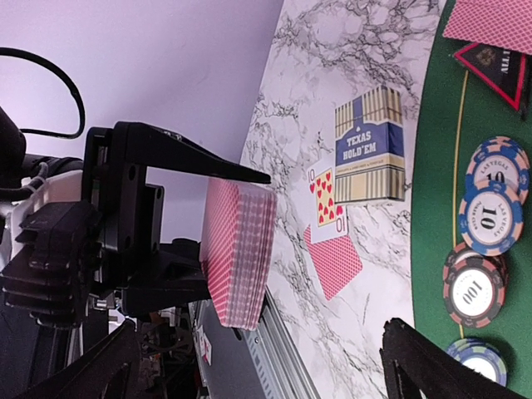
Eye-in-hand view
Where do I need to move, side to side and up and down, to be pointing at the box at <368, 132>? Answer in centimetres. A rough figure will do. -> right: 9cm, up: 4cm
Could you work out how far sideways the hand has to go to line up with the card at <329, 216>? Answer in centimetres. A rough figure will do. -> right: 7cm
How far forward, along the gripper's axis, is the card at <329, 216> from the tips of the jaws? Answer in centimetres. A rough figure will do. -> roughly 18cm
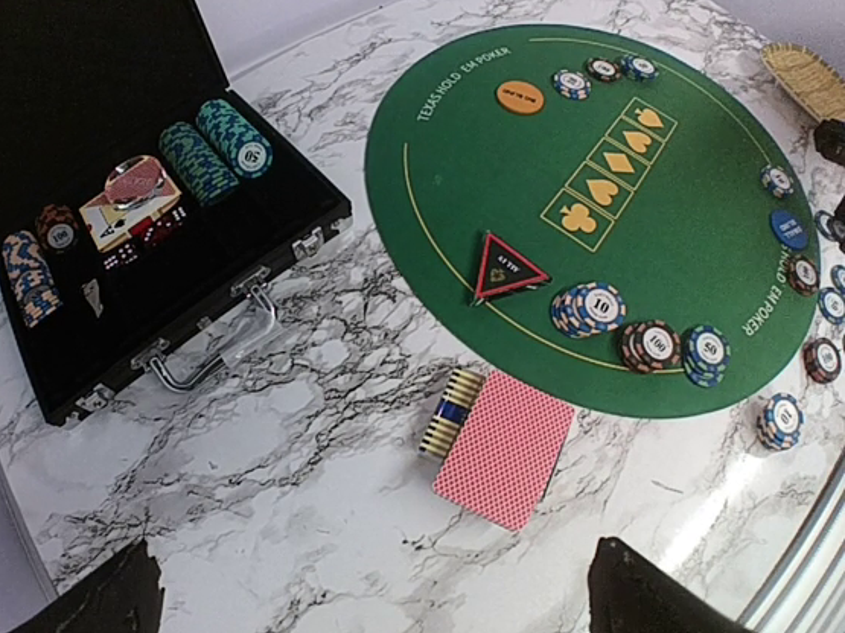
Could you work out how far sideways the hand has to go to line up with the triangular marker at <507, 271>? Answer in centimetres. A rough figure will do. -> right: 11cm
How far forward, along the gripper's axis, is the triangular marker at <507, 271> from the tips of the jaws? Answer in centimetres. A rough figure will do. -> roughly 30cm
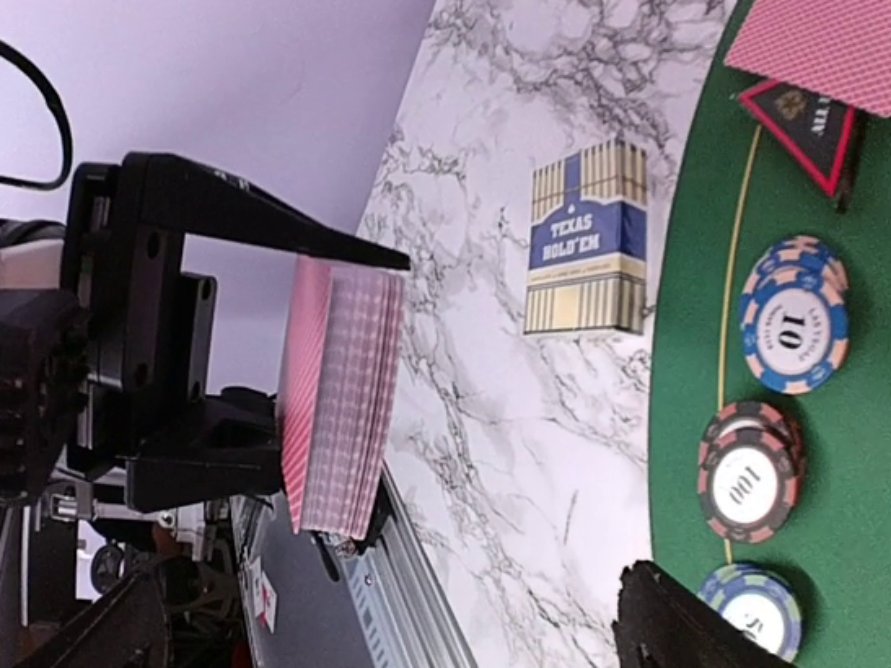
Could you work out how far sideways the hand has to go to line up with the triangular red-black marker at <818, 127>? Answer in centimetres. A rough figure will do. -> right: 15cm
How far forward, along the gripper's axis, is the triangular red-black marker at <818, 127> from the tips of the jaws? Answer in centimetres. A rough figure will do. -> roughly 10cm
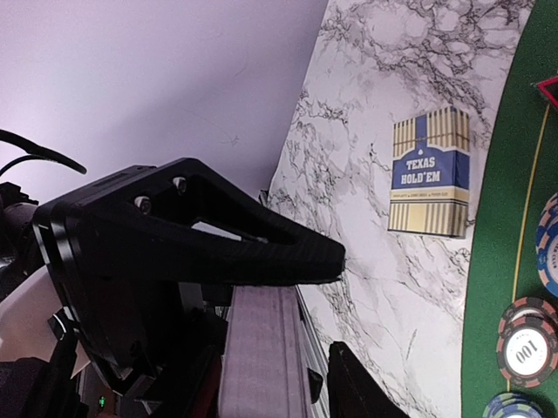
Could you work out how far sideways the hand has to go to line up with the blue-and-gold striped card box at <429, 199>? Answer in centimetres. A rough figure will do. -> right: 11cm
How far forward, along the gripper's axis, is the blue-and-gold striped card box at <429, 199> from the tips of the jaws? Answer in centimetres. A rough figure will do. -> roughly 11cm
